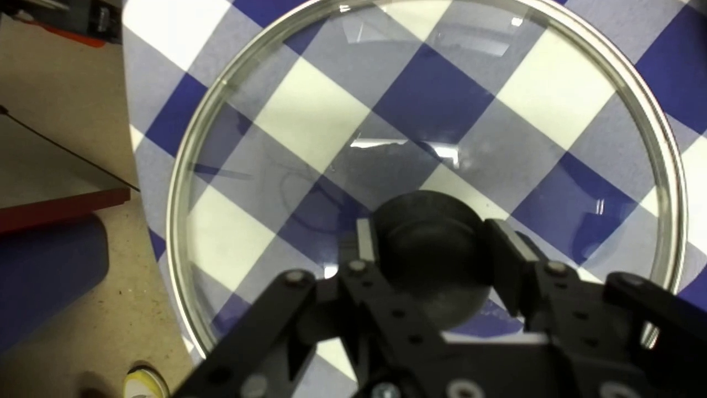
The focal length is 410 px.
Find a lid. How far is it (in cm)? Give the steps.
Position in the image: (309, 116)
Edges: (171, 190), (666, 122)
Apparent size = sqrt((666 - 171)**2 + (190 - 122)**2) = 500 px
Real size ~ 23.8 cm
Depth = focal length * real size / apparent size = 410 * 23.8 / 500 = 19.5 cm
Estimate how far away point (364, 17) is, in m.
0.20
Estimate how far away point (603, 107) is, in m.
0.19
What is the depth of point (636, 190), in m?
0.20
